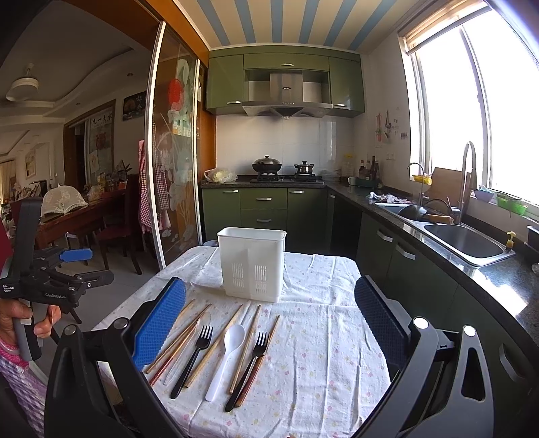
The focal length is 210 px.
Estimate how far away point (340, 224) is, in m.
1.581
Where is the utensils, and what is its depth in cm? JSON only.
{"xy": [233, 340], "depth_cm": 34.0}
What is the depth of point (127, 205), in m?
1.562
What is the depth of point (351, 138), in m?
2.345
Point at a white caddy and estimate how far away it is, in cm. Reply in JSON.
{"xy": [252, 263], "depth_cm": 43.1}
